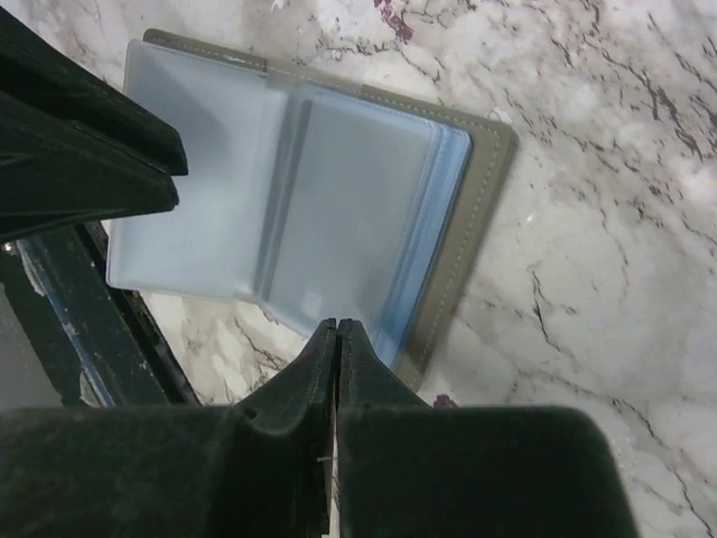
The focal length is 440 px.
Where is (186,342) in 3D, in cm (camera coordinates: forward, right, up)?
(24.6, -9.9, -3.9)

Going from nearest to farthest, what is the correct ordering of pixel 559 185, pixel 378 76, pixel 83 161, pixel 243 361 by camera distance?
pixel 83 161 → pixel 559 185 → pixel 378 76 → pixel 243 361

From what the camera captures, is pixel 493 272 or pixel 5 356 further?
pixel 5 356

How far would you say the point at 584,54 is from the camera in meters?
0.125

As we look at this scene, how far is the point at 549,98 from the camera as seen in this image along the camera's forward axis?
13.2 centimetres

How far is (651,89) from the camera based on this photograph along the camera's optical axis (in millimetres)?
119

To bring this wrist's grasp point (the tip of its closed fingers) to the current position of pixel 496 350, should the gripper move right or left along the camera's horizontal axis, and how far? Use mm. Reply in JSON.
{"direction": "right", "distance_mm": 54}

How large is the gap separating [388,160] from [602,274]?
7.7cm

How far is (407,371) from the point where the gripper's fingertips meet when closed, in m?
0.036

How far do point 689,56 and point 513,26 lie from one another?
48 millimetres

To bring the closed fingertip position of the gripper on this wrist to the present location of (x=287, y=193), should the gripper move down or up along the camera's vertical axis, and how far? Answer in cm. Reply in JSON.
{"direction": "up", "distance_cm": 5.1}

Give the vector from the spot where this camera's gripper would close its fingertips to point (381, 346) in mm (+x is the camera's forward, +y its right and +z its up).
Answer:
(19, 13, -9)

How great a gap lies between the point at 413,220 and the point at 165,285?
0.109 metres

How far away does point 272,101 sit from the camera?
0.557ft

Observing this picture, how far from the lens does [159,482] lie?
3.0 centimetres

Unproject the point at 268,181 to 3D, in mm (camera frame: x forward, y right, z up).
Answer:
(178, -38, 37)

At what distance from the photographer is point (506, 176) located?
143 mm

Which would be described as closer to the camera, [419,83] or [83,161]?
[83,161]

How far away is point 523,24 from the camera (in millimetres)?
131

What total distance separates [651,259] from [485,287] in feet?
0.164

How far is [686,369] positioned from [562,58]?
0.099 m

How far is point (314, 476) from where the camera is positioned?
0.170 ft

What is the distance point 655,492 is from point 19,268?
0.406 m

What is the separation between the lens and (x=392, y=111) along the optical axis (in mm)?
148

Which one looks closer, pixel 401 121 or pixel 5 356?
pixel 401 121

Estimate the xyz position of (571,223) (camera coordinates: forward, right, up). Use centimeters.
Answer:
(13.6, 6.5, 1.5)

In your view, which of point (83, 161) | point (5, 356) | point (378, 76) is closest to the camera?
point (83, 161)
